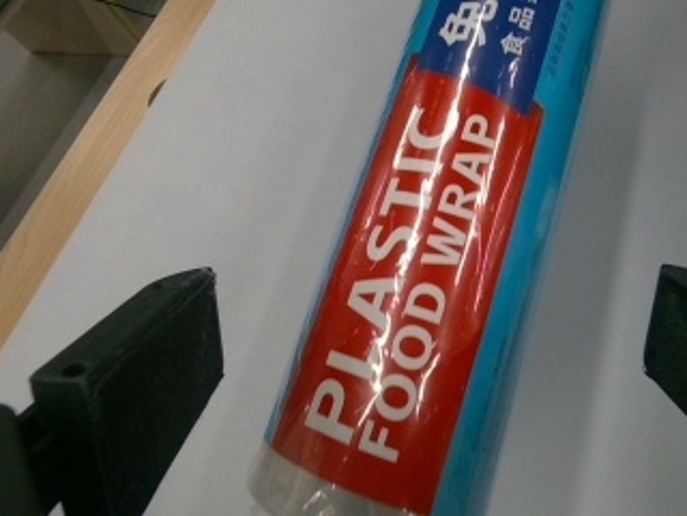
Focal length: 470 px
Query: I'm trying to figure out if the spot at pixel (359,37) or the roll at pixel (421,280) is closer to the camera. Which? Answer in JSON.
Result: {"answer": "roll at pixel (421,280)"}
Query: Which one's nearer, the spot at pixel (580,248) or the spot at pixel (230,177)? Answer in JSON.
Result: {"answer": "spot at pixel (580,248)"}
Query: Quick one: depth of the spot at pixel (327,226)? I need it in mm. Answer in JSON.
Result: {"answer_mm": 307}
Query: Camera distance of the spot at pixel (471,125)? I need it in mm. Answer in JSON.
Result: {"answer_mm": 115}
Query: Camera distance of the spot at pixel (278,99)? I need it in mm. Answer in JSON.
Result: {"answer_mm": 373}
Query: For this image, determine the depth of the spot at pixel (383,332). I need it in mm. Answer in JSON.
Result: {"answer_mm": 107}
